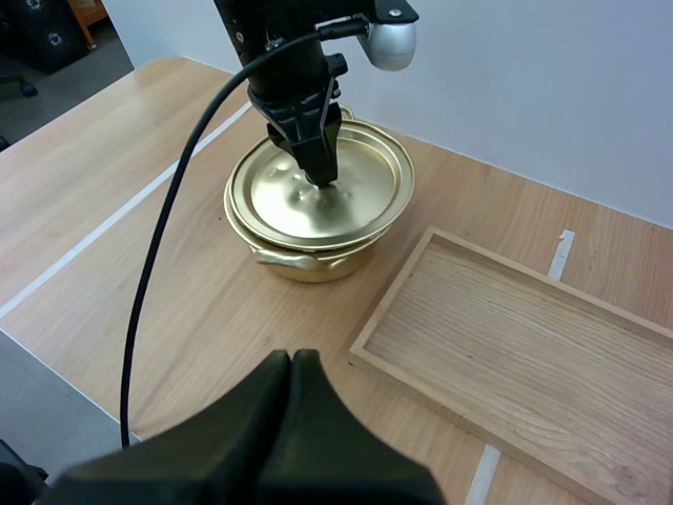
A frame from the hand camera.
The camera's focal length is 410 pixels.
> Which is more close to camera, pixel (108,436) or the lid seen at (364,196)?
The lid seen at (364,196).
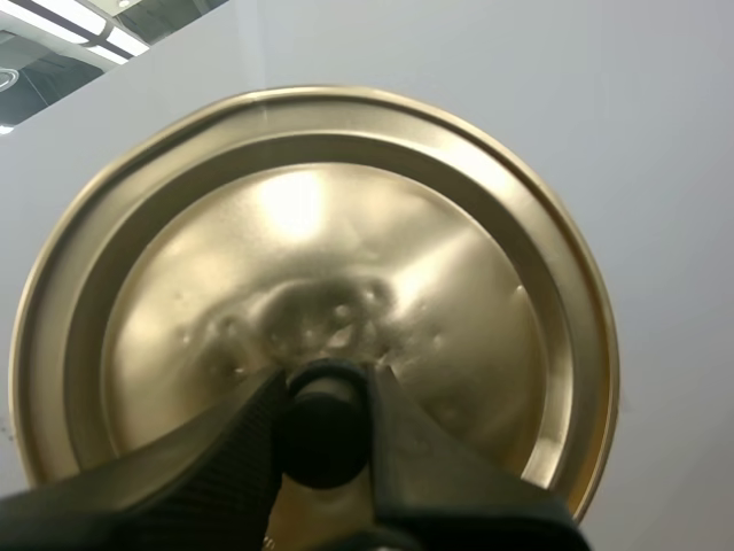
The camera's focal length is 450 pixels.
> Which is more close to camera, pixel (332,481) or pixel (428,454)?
Pixel (428,454).
